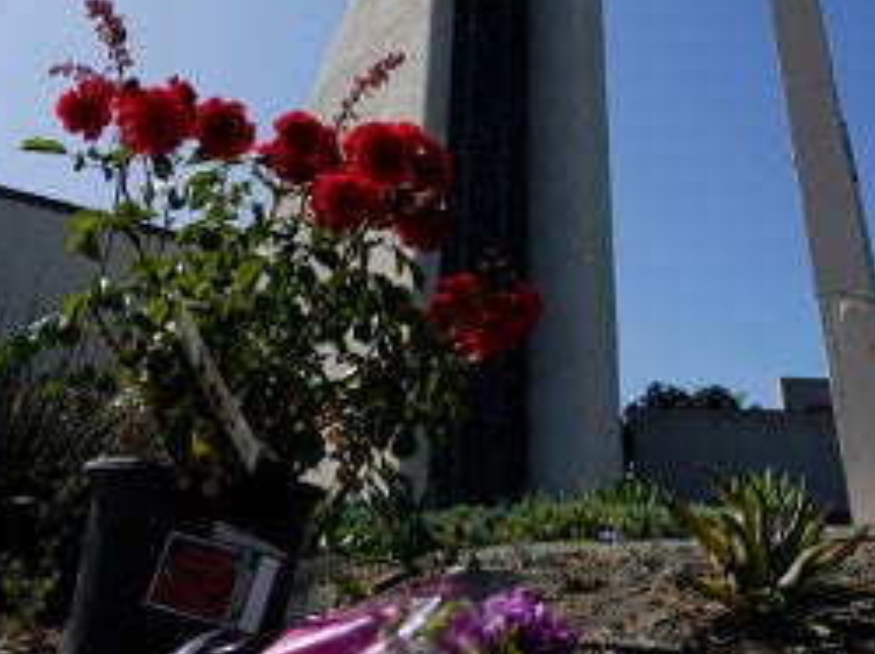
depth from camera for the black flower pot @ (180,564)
955 mm.

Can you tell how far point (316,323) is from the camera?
1024 mm.

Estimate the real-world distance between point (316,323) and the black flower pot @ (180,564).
239 mm.

